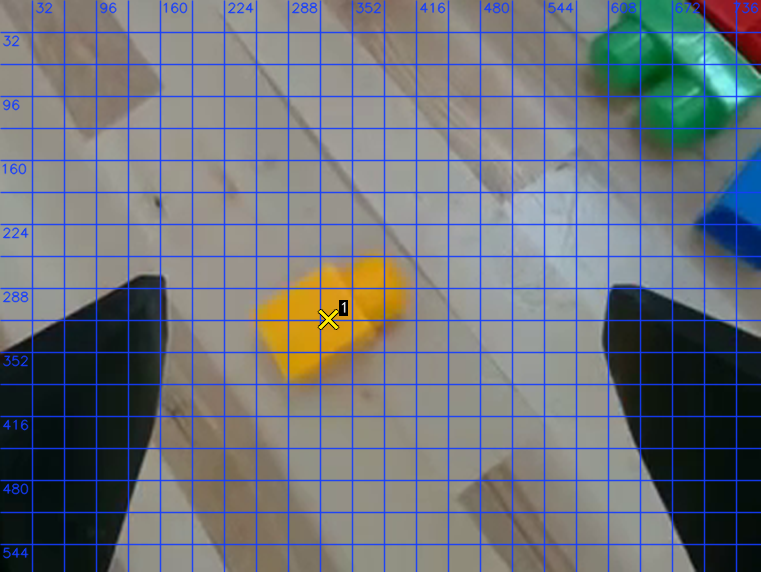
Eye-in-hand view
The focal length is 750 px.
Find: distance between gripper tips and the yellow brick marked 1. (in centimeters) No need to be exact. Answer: 18
